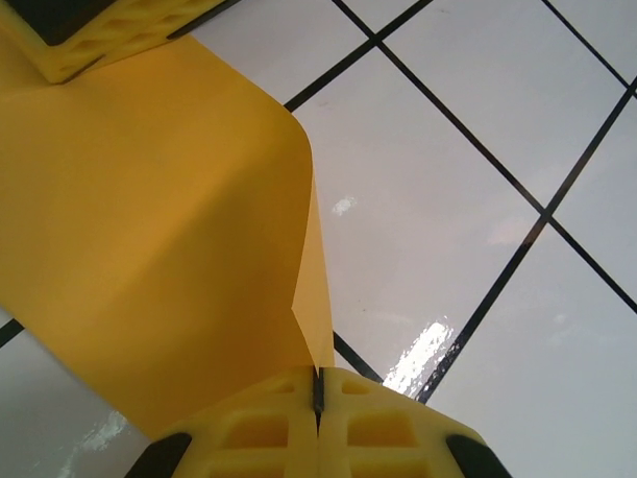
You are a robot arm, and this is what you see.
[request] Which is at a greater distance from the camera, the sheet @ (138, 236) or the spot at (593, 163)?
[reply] The spot at (593, 163).
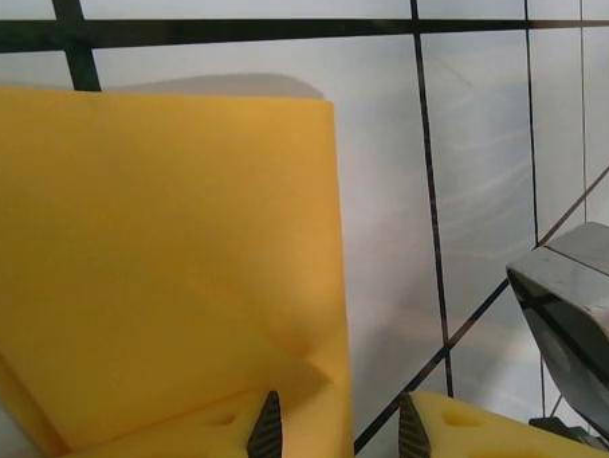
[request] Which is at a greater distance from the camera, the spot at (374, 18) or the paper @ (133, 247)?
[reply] The spot at (374, 18).
